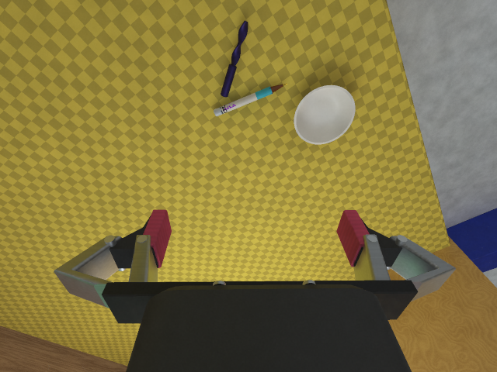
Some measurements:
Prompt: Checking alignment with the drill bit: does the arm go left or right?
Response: For the drill bit, it's left.

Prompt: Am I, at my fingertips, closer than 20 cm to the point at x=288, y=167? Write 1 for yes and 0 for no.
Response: 0

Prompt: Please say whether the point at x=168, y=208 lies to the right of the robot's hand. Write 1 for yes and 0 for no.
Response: 0

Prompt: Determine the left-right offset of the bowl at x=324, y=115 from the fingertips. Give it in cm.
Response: Maybe 11.5 cm right.

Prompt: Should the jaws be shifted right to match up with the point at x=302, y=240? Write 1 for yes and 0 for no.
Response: 1

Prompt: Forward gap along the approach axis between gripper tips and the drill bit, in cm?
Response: 23.9 cm more.

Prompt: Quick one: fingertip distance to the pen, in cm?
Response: The gap is 23.9 cm.

